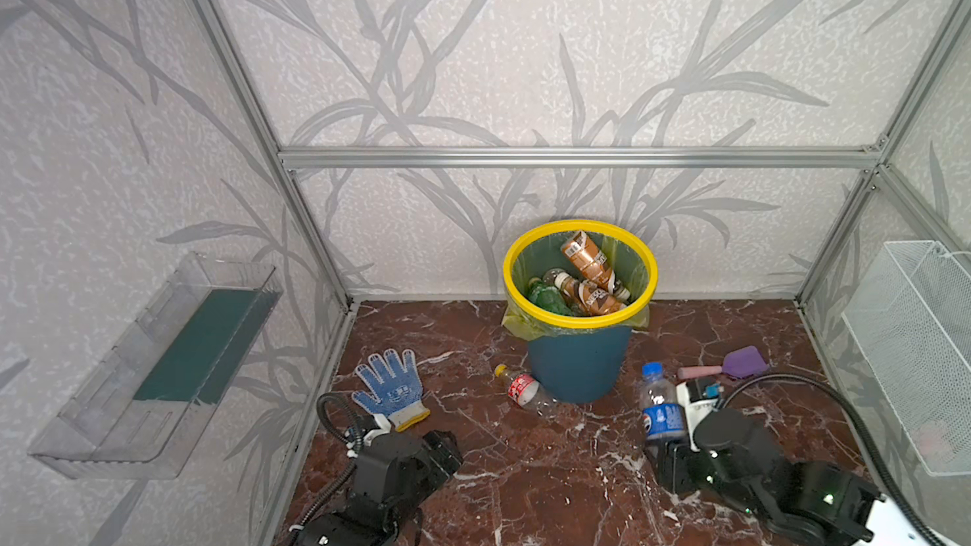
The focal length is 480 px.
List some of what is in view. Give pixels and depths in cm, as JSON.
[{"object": "purple pink toy scoop", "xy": [743, 362], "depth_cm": 110.6}]
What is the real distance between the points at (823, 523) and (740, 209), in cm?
80.9
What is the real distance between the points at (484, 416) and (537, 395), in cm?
12.1
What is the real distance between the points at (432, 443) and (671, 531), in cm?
46.9
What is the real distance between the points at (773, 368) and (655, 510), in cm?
45.3
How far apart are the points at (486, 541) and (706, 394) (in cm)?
48.6
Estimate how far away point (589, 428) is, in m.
1.006
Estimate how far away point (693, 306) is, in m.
1.231
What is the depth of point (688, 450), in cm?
61.9
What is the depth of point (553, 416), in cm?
101.7
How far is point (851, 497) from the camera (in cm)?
47.8
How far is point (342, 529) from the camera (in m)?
0.509
